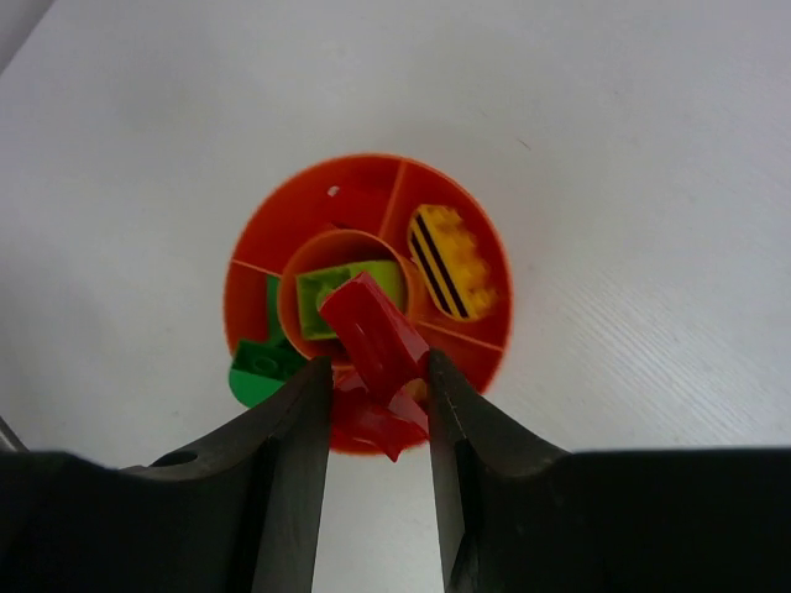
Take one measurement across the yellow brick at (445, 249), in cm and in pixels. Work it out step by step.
True size ≈ 6.2 cm
Edges: (424, 204), (478, 319)
Size in the image = √((478 - 424)² + (319 - 204)²) = 127 px
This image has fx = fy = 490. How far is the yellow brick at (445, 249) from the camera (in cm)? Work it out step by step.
Depth = focal length × true size / size in the image = 490 × 6.2 / 127 = 23.9 cm
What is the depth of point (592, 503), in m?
0.035
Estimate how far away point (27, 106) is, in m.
0.407
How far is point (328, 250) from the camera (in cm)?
22.6
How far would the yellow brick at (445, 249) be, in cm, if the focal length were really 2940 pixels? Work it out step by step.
Depth = focal length × true size / size in the image = 2940 × 6.2 / 127 = 143.5 cm
